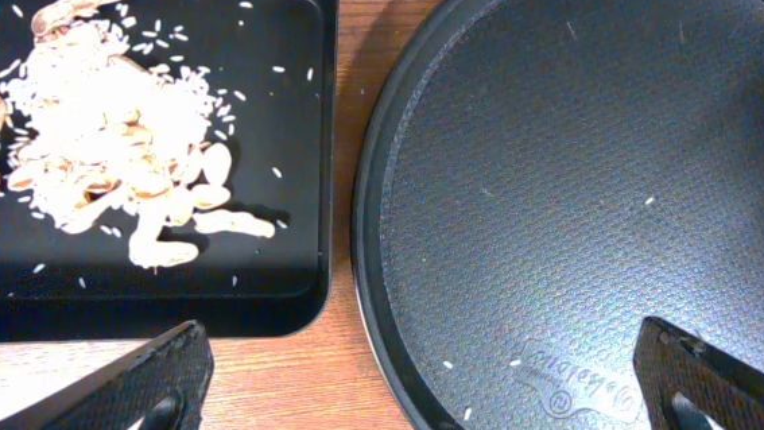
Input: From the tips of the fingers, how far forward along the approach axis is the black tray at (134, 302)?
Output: 11 centimeters
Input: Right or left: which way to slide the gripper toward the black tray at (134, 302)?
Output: left
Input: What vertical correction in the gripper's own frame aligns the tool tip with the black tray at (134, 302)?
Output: 8 centimeters down
